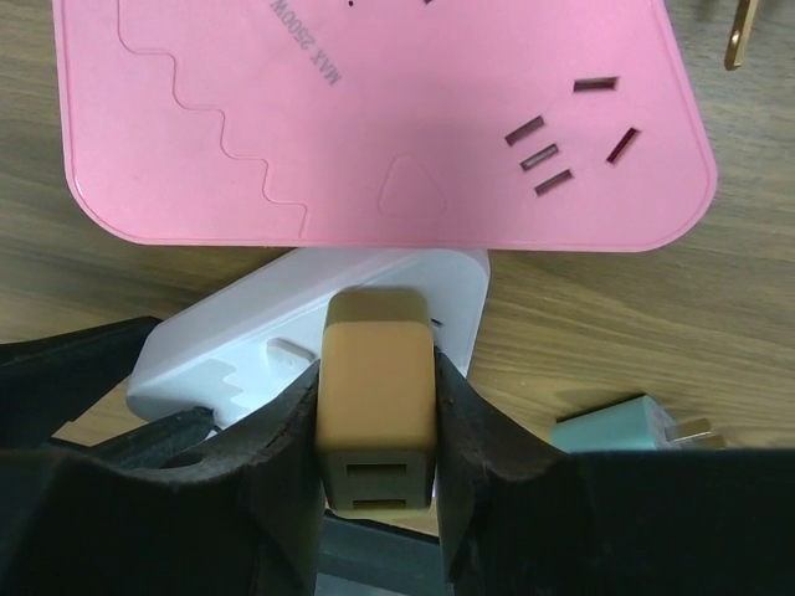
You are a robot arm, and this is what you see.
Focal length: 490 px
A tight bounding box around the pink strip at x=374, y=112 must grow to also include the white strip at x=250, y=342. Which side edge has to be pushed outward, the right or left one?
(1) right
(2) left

(2)

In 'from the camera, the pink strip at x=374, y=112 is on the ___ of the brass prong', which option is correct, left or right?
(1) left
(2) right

(1)

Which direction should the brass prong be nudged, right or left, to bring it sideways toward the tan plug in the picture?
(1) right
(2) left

(2)

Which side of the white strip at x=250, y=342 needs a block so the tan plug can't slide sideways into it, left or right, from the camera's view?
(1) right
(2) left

(1)

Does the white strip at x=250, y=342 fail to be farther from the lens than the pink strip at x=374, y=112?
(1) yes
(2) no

(2)

